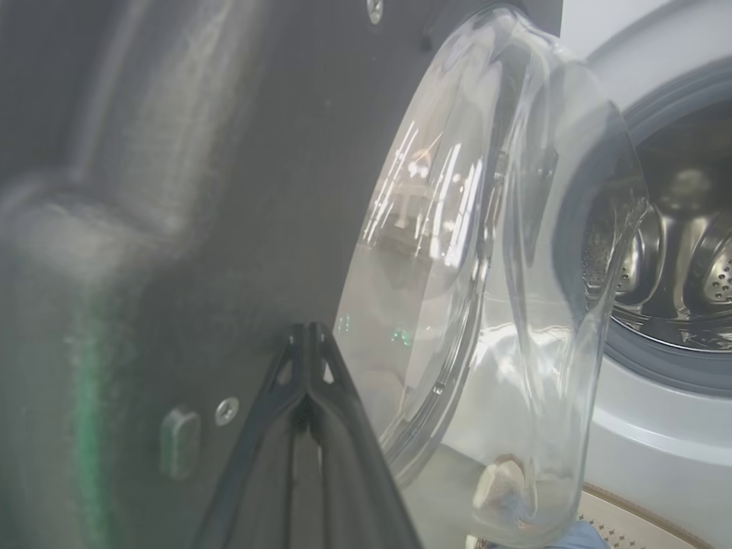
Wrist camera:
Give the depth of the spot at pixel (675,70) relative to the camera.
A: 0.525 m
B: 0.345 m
B
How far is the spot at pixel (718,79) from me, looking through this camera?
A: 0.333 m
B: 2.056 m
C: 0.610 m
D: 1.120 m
A
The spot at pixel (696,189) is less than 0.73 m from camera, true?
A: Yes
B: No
A
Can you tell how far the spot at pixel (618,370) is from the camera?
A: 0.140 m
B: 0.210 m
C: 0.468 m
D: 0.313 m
C
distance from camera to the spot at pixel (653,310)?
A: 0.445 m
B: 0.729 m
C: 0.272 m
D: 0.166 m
A
